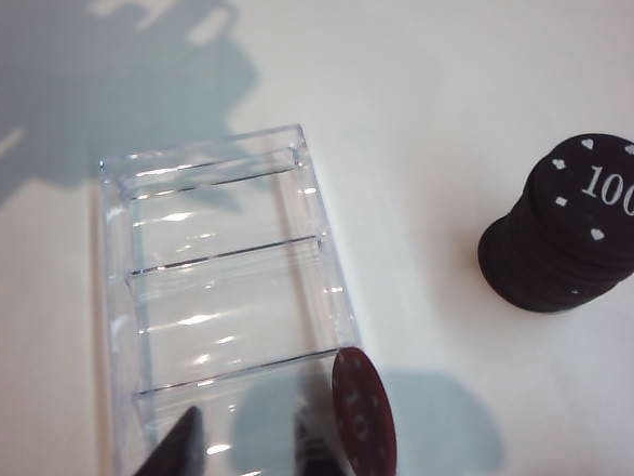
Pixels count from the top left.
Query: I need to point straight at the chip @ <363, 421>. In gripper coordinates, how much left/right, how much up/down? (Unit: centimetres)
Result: Go 2.8 cm right and 3.9 cm down.
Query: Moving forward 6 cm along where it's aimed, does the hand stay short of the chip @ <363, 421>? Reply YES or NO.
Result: NO
